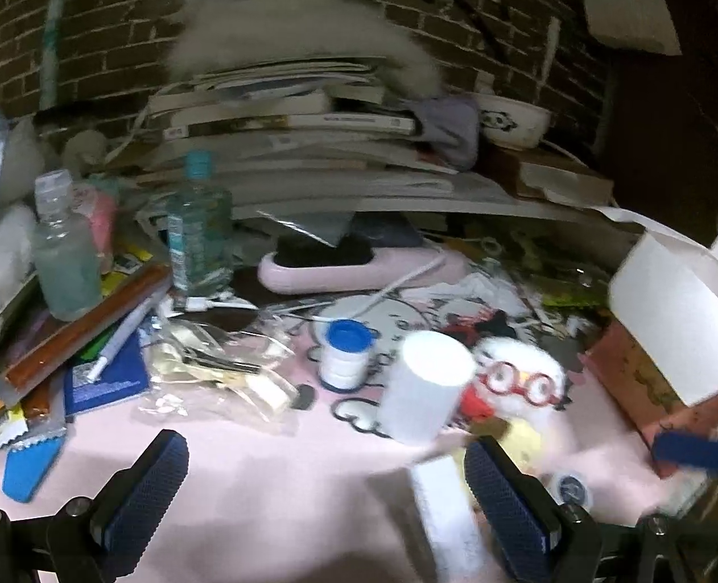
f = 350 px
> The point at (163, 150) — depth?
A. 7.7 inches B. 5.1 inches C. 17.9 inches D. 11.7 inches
D. 11.7 inches
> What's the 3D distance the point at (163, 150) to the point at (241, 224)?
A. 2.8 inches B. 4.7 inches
B. 4.7 inches
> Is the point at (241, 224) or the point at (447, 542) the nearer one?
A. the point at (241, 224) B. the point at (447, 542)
B. the point at (447, 542)
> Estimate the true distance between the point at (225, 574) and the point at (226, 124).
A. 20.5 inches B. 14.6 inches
B. 14.6 inches
